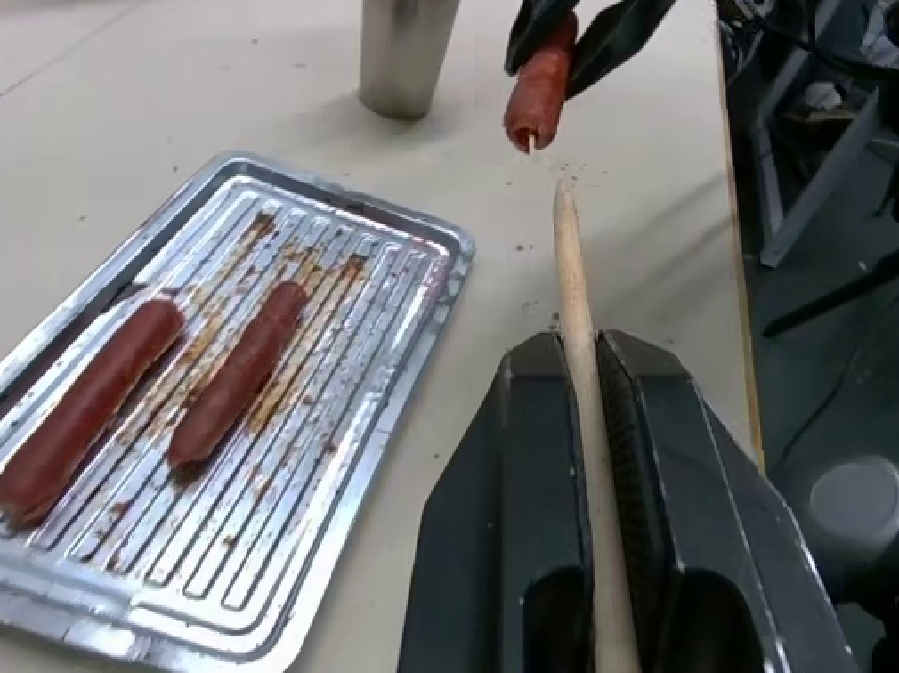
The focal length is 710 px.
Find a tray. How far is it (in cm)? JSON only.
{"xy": [196, 579], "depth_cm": 22.7}
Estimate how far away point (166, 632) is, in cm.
21.2
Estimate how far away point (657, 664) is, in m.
0.064
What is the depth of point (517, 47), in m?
0.244
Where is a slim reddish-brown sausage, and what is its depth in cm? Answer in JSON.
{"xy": [536, 102], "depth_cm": 21.6}
